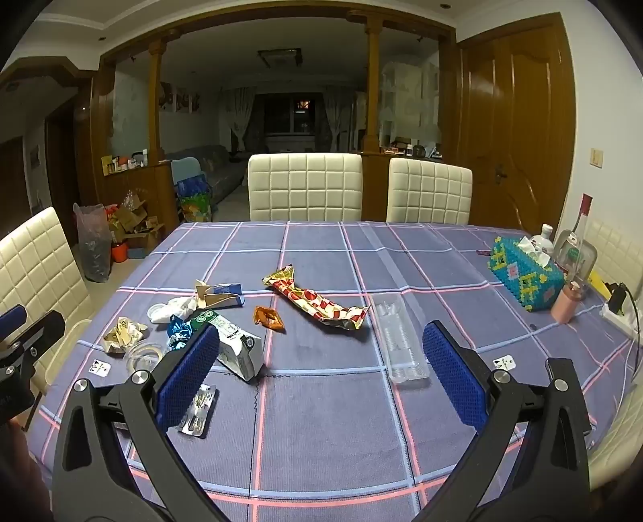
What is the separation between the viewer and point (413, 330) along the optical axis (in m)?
0.358

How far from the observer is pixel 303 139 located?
5.319 metres

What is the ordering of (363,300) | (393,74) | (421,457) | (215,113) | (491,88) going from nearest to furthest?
(421,457), (363,300), (491,88), (393,74), (215,113)

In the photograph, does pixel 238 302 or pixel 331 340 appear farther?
pixel 238 302

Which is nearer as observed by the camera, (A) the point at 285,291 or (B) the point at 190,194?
(A) the point at 285,291

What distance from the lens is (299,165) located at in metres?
0.796

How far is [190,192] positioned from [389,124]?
231.1 centimetres

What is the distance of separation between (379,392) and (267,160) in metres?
0.744

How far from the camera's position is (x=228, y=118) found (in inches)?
195.42

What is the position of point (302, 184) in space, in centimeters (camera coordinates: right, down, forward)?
(-6.4, -24.9, 81.6)

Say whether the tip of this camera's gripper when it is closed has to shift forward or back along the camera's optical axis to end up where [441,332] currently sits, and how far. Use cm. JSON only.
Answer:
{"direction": "back", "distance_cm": 3.1}

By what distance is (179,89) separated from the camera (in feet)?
9.901

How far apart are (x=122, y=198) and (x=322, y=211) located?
2370mm

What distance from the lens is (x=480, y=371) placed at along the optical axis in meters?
0.070

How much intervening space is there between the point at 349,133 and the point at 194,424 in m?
5.837

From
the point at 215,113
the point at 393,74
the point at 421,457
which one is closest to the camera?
the point at 421,457

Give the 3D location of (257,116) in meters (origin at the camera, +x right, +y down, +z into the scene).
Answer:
(-1.482, -3.322, 5.032)

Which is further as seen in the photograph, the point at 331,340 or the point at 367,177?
the point at 367,177

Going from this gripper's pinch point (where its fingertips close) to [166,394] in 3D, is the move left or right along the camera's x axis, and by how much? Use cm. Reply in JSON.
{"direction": "left", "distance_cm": 5.2}

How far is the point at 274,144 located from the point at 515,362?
5.972 metres

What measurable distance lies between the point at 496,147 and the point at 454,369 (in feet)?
6.380

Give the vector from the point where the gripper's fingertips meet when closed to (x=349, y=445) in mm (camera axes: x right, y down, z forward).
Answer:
(28, 160, 75)

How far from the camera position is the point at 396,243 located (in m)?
0.633

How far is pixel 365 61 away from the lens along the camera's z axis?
127.89 inches

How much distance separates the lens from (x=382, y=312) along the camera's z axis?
0.397 meters

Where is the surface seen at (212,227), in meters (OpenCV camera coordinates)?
(-0.331, -0.094, 0.705)

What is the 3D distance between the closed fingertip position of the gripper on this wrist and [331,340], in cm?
22.9
